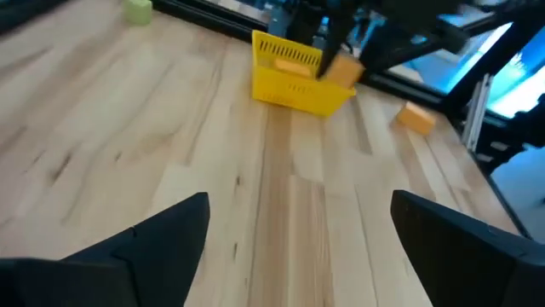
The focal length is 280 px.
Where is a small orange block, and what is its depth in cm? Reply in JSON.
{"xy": [415, 118], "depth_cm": 49.5}
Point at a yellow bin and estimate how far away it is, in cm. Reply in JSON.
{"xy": [301, 93], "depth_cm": 39.0}
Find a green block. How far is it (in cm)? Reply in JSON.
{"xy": [140, 18], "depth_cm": 42.3}
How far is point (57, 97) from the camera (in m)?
0.282
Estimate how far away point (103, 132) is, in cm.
27.4
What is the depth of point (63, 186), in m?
0.225
